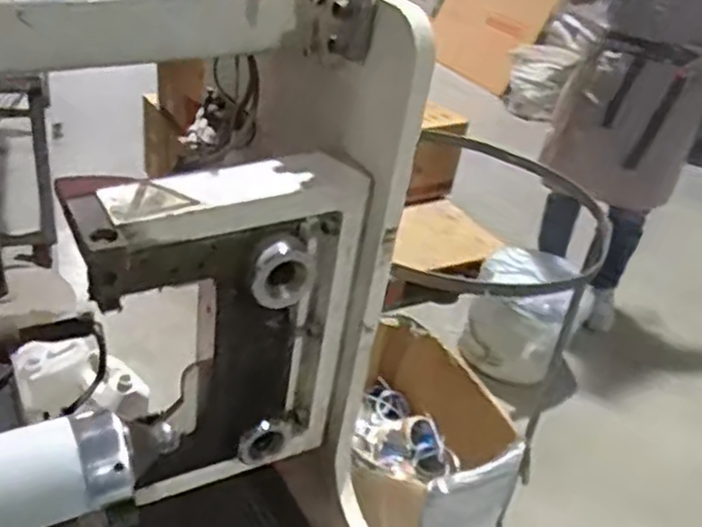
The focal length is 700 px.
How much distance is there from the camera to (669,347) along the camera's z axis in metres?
2.33

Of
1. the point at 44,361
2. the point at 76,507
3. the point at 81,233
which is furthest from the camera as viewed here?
the point at 44,361

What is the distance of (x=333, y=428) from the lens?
1.00m

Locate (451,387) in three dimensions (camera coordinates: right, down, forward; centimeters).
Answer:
(25.8, 32.7, 189.3)

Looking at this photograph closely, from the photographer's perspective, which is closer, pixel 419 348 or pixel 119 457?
pixel 119 457

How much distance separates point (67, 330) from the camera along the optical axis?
3.957 feet

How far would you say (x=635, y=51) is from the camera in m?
2.16

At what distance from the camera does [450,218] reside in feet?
9.30

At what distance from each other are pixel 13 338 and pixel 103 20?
66.4cm

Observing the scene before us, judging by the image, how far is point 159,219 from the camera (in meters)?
0.67

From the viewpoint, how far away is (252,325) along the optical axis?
82.7 cm

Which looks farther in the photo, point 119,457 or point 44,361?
point 44,361

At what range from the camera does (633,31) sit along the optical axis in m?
2.15

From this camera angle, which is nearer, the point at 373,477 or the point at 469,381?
the point at 373,477

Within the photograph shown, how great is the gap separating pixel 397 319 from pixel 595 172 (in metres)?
0.87

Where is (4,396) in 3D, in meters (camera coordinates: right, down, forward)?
(-0.581, 0.223, 1.111)

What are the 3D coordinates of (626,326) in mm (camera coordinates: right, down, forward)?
(856, 202, 2335)

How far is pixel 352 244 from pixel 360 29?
0.24 metres

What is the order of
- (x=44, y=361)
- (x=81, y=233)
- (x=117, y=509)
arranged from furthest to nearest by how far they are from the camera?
(x=44, y=361) → (x=117, y=509) → (x=81, y=233)

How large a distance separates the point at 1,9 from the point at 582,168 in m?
2.03

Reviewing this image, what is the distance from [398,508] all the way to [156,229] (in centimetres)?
95.7

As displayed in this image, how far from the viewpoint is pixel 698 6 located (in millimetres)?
2146

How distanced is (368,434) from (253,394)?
1.01 m
